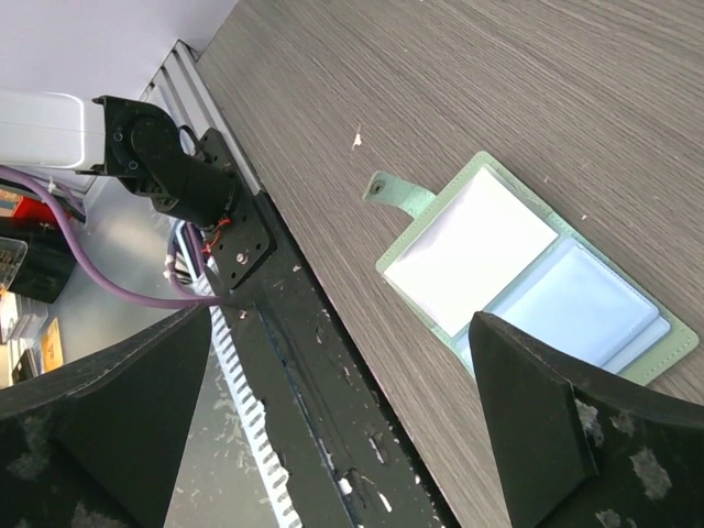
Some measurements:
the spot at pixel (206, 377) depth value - 453 millimetres
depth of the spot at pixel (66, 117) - 350 millimetres
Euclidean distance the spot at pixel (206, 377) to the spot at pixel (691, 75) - 434 millimetres
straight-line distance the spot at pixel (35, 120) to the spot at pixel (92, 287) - 370 millimetres
